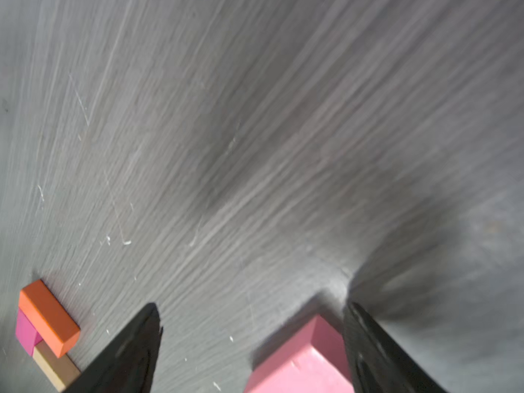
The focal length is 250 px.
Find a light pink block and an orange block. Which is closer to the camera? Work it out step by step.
Light pink block: at (307, 367), depth ≈ 10.0 cm
Orange block: at (59, 331), depth ≈ 20.8 cm
Comparison: 10.0 < 20.8
Closer to the camera: light pink block
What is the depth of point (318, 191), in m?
0.092
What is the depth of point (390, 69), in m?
0.073
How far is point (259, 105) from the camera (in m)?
0.093
